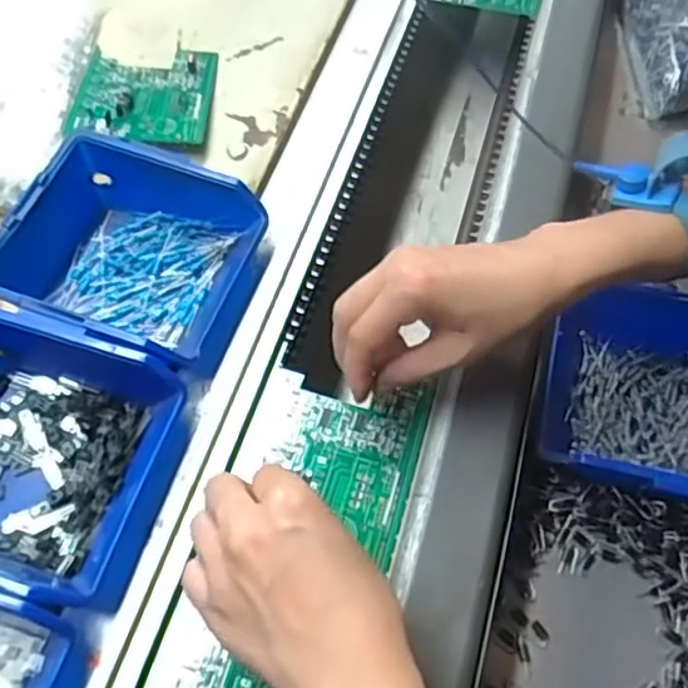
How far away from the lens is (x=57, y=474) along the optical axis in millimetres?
403

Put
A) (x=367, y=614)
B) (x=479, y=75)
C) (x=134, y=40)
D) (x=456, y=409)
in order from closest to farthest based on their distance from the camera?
(x=367, y=614) < (x=456, y=409) < (x=134, y=40) < (x=479, y=75)

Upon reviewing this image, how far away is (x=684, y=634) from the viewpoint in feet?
1.326

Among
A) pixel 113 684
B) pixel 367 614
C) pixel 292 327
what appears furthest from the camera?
pixel 292 327

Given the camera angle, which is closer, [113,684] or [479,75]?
[113,684]

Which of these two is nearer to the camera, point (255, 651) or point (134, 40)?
point (255, 651)

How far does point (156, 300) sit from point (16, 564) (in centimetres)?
16.1

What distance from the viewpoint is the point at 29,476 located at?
1.326ft

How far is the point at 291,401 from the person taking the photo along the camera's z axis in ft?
1.385

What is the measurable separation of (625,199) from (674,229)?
31mm

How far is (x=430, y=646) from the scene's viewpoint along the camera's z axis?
1.168ft

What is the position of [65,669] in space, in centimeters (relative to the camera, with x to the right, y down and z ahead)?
(-12.8, 14.8, 35.5)

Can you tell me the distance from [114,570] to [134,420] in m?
0.081

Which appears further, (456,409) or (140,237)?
(140,237)

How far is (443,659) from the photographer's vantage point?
0.352 meters

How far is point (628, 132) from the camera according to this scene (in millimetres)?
581

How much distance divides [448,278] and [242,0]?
38.8 centimetres

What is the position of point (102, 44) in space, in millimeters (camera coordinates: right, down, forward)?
(-194, -241, 550)

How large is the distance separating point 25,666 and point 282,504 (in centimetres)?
14.9

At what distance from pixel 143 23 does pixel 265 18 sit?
100mm

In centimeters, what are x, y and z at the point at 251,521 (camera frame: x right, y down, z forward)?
(-3.8, 7.3, 31.2)

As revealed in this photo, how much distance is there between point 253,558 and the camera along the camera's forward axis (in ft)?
1.001

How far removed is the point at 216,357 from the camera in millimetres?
426
